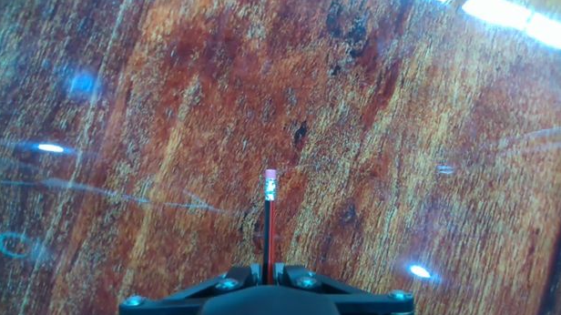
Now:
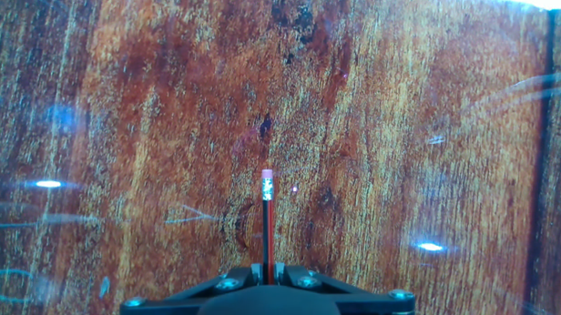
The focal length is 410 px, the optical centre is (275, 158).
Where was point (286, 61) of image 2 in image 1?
[332, 72]
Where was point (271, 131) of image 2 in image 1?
[305, 139]
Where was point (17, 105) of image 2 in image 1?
[61, 70]
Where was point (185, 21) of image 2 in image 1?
[239, 16]
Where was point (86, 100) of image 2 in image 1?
[130, 78]
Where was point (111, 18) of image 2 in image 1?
[167, 0]
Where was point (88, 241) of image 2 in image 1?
[108, 217]
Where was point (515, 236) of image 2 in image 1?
[531, 285]
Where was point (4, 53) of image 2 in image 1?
[57, 17]
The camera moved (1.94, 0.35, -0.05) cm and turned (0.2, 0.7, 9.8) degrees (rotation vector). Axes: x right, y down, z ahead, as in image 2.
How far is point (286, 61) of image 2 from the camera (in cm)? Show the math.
Same point in image 1: (332, 72)
Lens distortion: small
With the camera's turn undone = (332, 72) rotated by (-0.2, -0.7, -9.8) degrees = (312, 66)
Shift in x = 312 - 286 = 26 px
Pixels from centre = 312 - 275 = 37 px
Depth = (focal length * move right - pixels from centre * move ahead) / shift = (410 * 1.94 - 37 * (-0.05)) / 26 = (795.4 - (-1.85)) / 26 = 797.25 / 26 = 30.7 cm
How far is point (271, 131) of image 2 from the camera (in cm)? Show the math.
Same point in image 1: (305, 139)
Lens distortion: small
With the camera's turn undone = (305, 139) rotated by (-0.2, -0.7, -9.8) degrees = (296, 136)
Shift in x = 296 - 271 = 25 px
Pixels from centre = 296 - 275 = 21 px
Depth = (focal length * move right - pixels from centre * move ahead) / shift = (410 * 1.94 - 21 * (-0.05)) / 25 = (795.4 - (-1.05)) / 25 = 796.45 / 25 = 31.9 cm
